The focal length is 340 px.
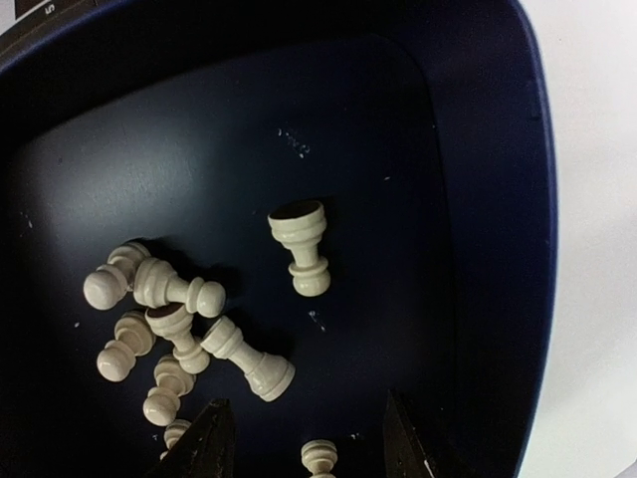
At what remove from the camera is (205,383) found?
12.2 centimetres

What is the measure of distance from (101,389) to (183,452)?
89mm

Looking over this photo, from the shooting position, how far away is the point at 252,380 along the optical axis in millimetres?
107

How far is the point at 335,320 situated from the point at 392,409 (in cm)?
3.9

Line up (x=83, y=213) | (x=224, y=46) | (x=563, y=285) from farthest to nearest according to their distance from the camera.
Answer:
(x=563, y=285) > (x=83, y=213) > (x=224, y=46)

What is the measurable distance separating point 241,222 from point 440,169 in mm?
66

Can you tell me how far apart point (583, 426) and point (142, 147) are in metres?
0.290

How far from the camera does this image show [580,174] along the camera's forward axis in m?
0.108

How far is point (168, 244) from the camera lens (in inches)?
4.16

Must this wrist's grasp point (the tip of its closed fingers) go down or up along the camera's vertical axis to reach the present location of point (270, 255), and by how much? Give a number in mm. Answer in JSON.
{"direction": "up", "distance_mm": 47}

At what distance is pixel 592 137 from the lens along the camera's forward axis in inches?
4.08

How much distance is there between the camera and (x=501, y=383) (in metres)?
0.079

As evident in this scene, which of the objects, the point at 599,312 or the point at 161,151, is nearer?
the point at 161,151

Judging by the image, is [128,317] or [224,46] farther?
[128,317]

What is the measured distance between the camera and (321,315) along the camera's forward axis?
0.378 feet

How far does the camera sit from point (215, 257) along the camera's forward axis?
0.353 feet

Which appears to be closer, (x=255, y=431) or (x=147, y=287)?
(x=147, y=287)

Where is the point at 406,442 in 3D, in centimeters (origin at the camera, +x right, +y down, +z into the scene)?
(2.3, 4.9, 7.0)

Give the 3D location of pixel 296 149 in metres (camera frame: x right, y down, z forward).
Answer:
(-0.005, -0.027, 0.100)

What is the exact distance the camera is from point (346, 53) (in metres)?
0.092

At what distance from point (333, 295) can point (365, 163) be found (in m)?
0.044

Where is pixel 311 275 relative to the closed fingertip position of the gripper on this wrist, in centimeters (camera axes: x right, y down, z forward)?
(0.1, -4.2, 0.7)

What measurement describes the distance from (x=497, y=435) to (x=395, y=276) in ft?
0.208

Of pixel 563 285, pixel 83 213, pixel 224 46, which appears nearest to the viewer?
pixel 224 46

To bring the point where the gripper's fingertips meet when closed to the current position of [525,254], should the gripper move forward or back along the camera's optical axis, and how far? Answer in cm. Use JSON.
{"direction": "back", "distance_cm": 3.3}

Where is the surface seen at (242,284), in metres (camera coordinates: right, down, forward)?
(-0.023, 0.015, 0.111)

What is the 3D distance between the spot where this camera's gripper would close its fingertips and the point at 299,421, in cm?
4.3
